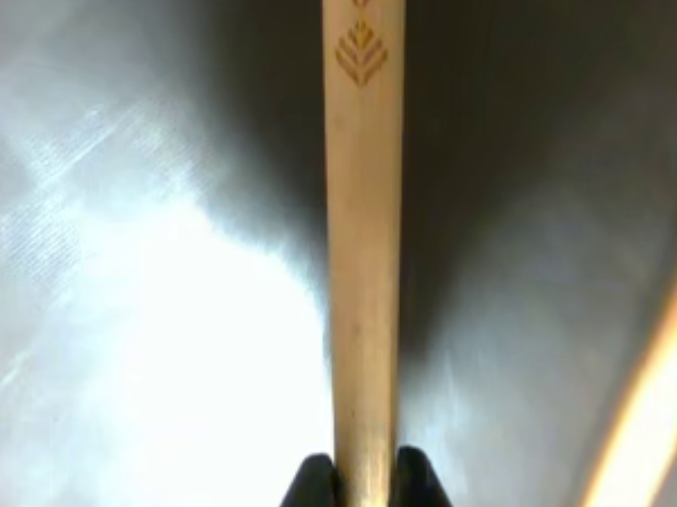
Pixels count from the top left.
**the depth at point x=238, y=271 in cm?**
10.0 cm

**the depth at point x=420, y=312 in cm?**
10.1 cm

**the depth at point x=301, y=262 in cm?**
9.9 cm

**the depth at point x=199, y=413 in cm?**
11.4 cm

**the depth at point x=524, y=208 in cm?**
9.2 cm

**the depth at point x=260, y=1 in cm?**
8.1 cm

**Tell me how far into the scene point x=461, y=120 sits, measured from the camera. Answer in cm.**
8.7 cm

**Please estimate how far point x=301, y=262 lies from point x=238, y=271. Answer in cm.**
0.9 cm

